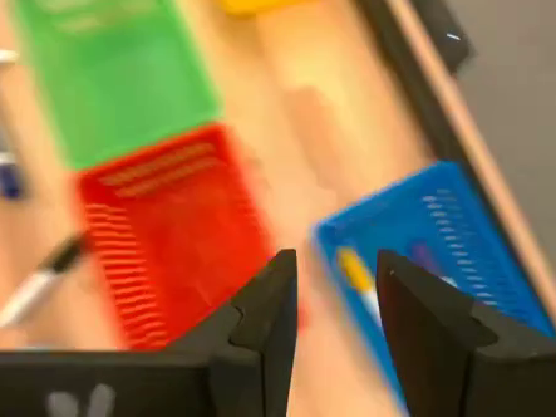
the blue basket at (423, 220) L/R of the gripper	Right.
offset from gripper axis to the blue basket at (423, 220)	Right by 0.093 meters; down by 0.083 meters.
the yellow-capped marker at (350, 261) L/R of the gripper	Right.
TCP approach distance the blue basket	0.210 meters.
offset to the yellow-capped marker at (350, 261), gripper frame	Right by 0.031 meters; down by 0.108 meters; forward by 0.187 meters.
